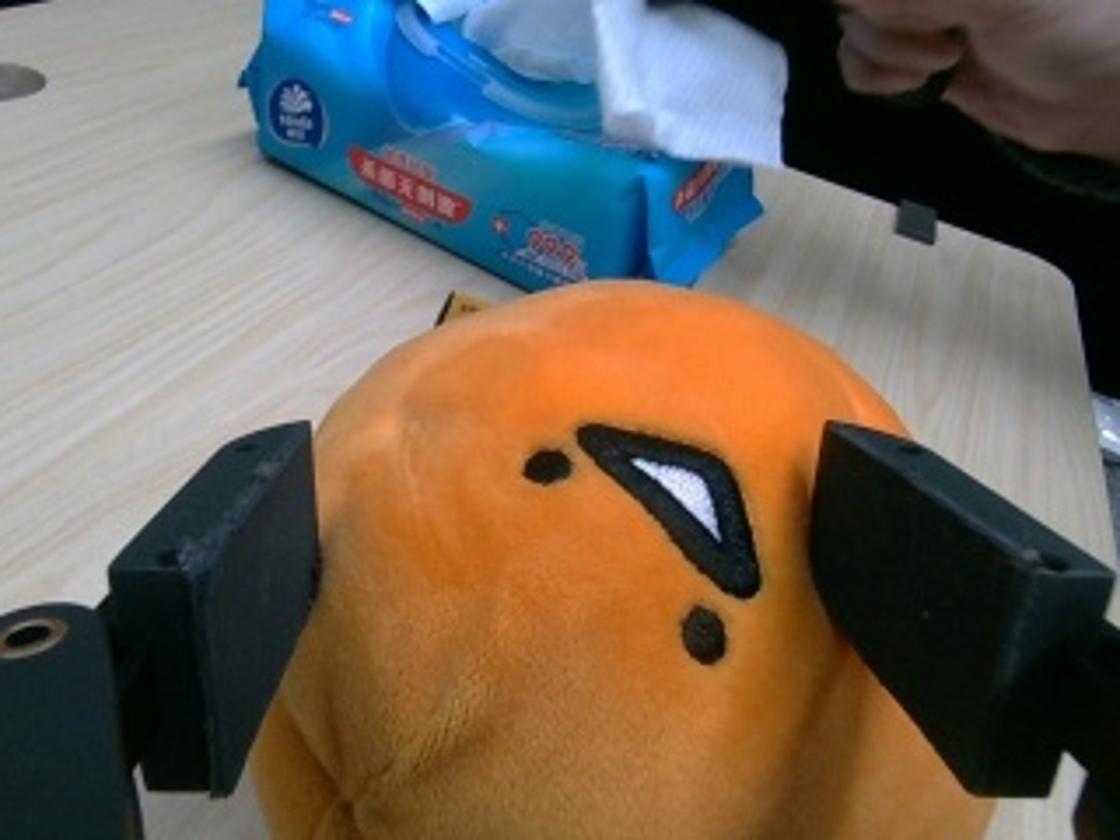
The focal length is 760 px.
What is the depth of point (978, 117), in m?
0.307
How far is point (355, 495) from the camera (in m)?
0.098
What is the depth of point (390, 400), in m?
0.108
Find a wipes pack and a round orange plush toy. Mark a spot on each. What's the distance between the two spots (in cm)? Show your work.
Wipes pack: at (456, 145), depth ~ 28.2 cm
Round orange plush toy: at (575, 673), depth ~ 8.3 cm
Gap across the image ~ 13.2 cm
Depth gap = 28.2 - 8.3 = 19.9 cm
Straight-line distance = sqrt(gap across the image**2 + depth gap**2) = sqrt(13.2**2 + 19.9**2) = 23.9 cm
